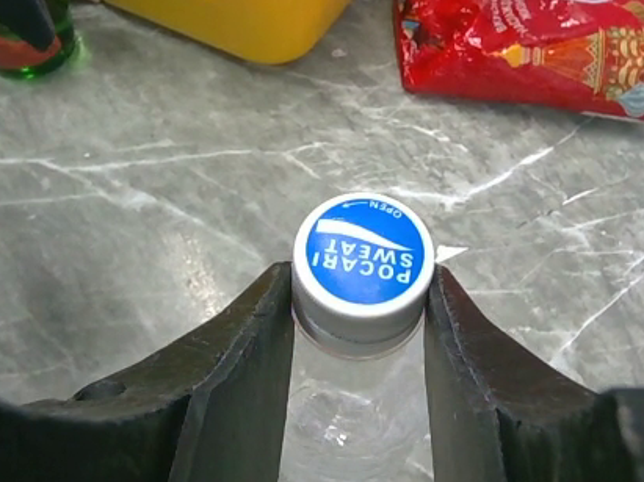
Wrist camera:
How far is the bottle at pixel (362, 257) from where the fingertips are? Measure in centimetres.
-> 2.5 cm.
